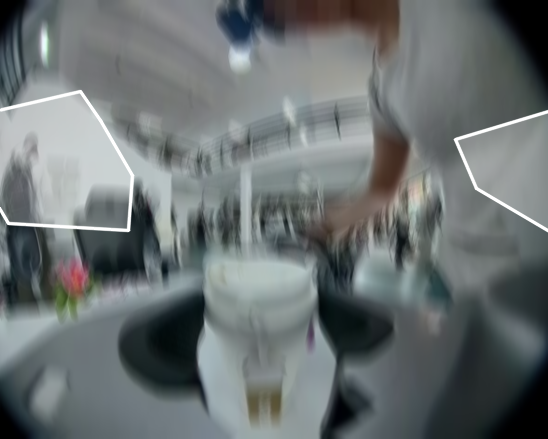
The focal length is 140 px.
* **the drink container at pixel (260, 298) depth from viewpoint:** 0.06 meters
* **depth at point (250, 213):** 4.20 meters
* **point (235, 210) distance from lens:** 6.88 meters
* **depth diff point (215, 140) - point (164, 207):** 3.74 meters
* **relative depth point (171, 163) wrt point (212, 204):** -2.27 meters
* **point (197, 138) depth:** 5.93 meters
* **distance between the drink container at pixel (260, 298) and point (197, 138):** 8.12 meters
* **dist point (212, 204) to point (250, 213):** 3.37 meters
